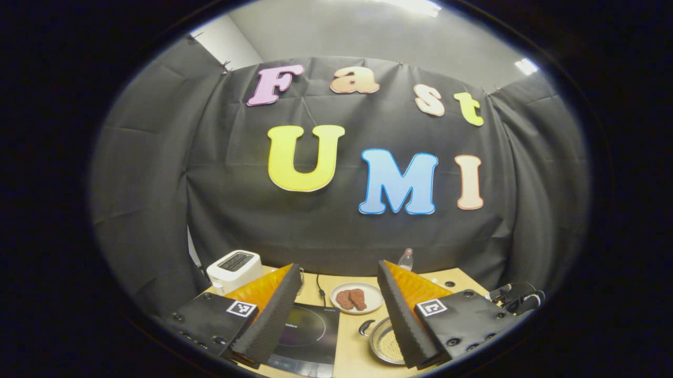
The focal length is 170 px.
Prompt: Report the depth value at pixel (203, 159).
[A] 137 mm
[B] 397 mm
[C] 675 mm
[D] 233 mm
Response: [C] 675 mm

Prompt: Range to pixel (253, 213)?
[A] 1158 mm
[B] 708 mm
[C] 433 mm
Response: [B] 708 mm

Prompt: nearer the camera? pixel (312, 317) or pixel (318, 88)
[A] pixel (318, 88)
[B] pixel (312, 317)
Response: [B] pixel (312, 317)

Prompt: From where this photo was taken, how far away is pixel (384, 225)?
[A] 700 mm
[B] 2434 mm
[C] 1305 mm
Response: [A] 700 mm

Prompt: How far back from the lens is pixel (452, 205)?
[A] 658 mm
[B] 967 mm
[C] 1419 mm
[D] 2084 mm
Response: [A] 658 mm

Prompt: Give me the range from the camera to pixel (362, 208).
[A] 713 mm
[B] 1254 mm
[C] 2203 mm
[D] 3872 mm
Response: [A] 713 mm

